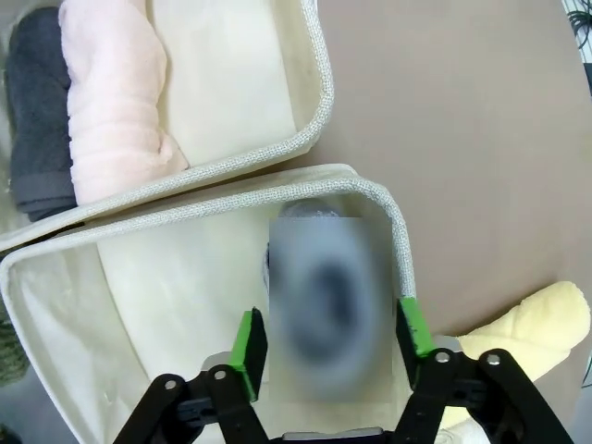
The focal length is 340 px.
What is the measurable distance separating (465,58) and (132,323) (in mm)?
432

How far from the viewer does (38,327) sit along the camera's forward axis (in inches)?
8.14

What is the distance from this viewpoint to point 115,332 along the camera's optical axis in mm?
301

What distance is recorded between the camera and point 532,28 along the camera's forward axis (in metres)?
0.251

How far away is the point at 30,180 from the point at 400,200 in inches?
12.55

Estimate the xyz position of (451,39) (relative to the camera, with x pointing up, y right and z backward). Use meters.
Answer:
(0.178, 0.151, -0.261)

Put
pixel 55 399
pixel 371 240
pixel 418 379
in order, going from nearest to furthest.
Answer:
1. pixel 418 379
2. pixel 371 240
3. pixel 55 399

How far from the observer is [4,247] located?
174 millimetres

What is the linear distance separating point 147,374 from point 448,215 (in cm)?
36.4

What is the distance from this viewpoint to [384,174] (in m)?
0.290

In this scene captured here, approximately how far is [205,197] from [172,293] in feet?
0.589

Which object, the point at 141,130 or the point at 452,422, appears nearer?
the point at 141,130

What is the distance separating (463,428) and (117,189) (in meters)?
0.416

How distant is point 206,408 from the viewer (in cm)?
9.1

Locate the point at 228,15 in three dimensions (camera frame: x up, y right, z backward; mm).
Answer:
(191, -59, -259)

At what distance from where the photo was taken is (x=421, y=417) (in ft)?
0.235

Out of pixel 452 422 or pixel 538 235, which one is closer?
pixel 452 422

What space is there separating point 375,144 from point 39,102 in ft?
0.965

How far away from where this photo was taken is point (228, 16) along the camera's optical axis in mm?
259

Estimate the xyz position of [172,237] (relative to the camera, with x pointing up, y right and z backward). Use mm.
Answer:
(-11, -115, -303)

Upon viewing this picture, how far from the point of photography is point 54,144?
0.214 metres

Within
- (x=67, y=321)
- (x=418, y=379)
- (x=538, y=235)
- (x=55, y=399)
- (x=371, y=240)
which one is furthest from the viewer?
(x=538, y=235)

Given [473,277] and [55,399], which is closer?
[55,399]
